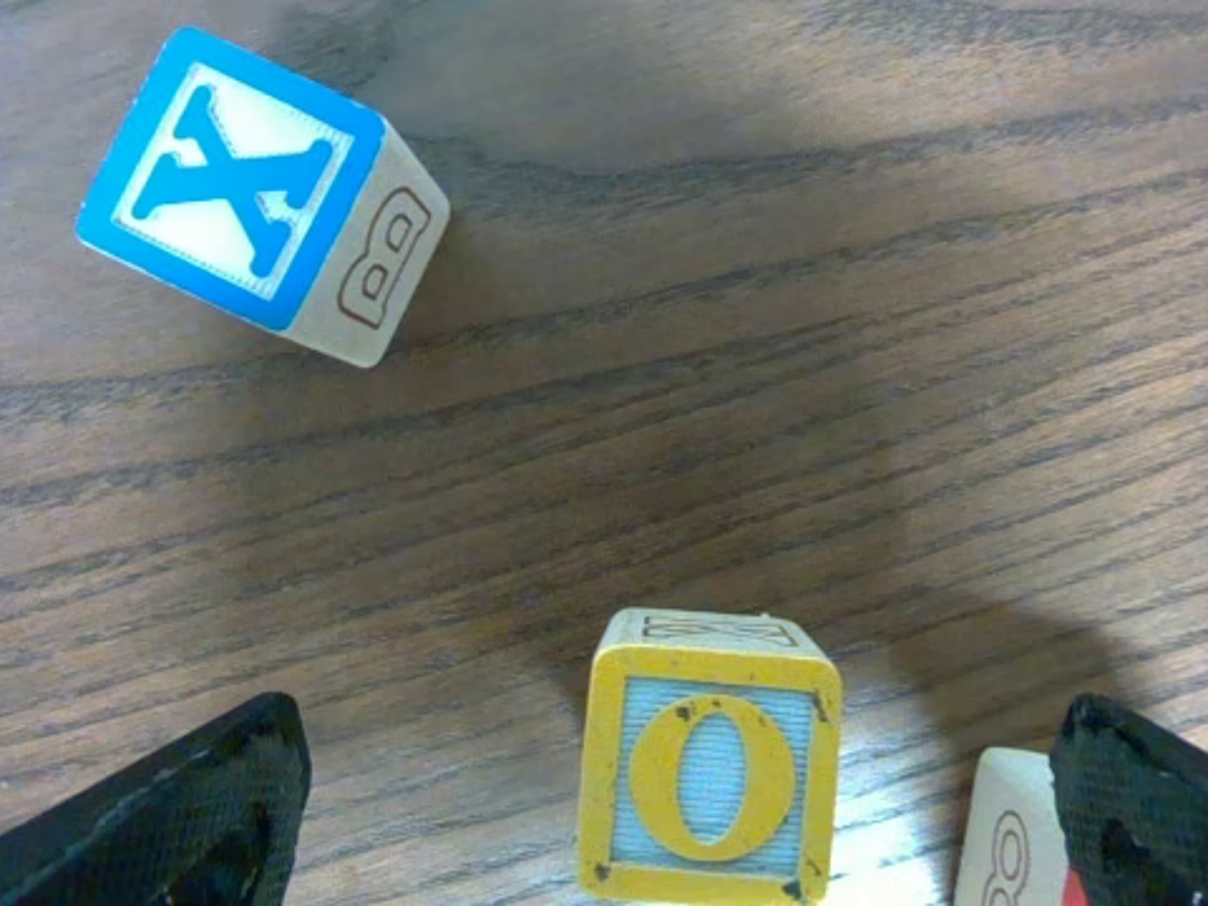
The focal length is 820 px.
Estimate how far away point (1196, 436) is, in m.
0.133
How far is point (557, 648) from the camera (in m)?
0.130
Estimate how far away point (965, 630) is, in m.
0.131
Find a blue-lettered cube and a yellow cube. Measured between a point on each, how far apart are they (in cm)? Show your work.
Blue-lettered cube: at (262, 192), depth ≈ 10.1 cm
Yellow cube: at (715, 688), depth ≈ 9.9 cm
Difference in the image plane ≈ 8.3 cm
Depth difference = 10.1 − 9.9 = 0.2 cm
Distance = √(difference in the image plane² + depth difference²) = √(8.3² + 0.2²) = 8.3 cm
